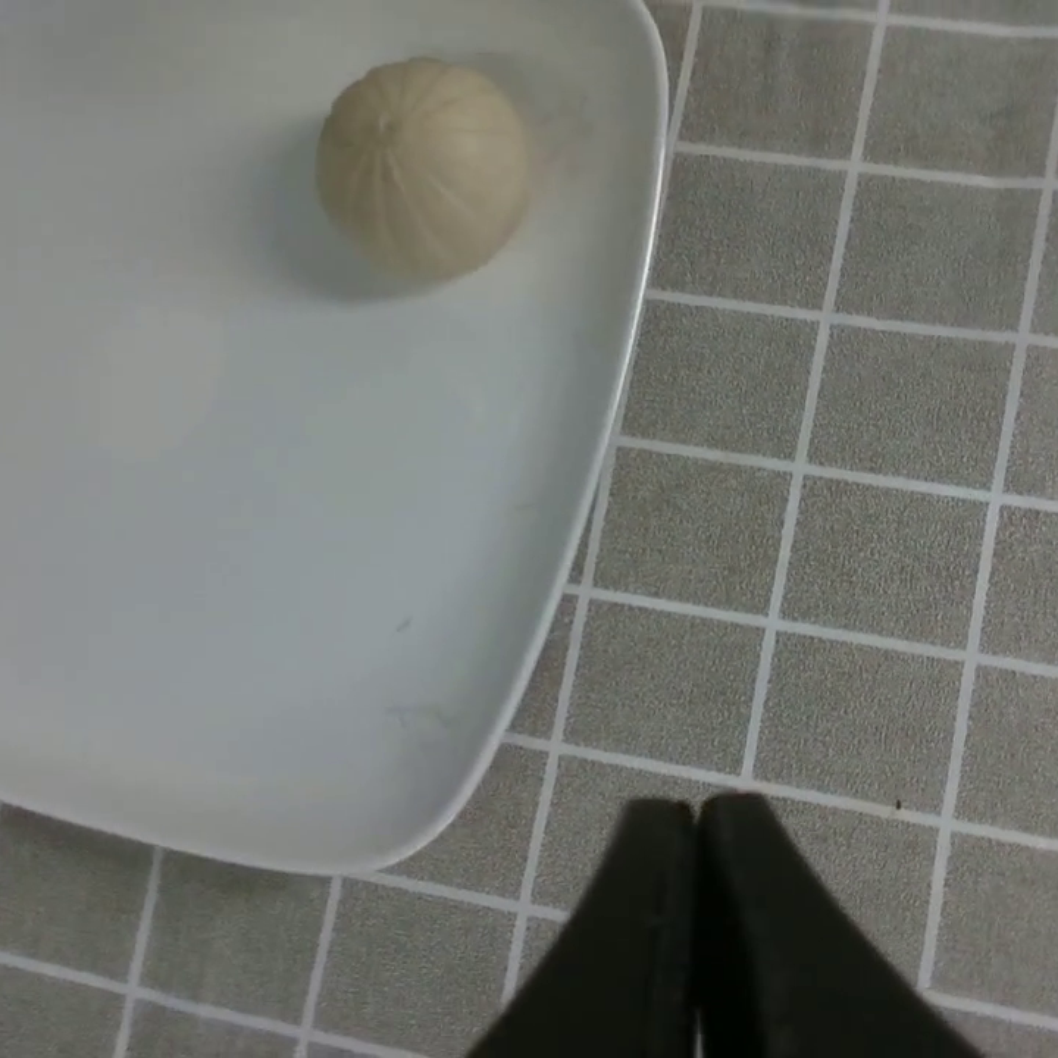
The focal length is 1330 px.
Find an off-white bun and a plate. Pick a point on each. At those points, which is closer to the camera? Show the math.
Off-white bun: at (425, 174), depth ≈ 32.0 cm
Plate: at (138, 494), depth ≈ 36.1 cm
Comparison: 32.0 < 36.1
Closer to the camera: off-white bun
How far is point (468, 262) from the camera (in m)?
0.34
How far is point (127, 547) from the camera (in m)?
0.36
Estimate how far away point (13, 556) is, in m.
0.36
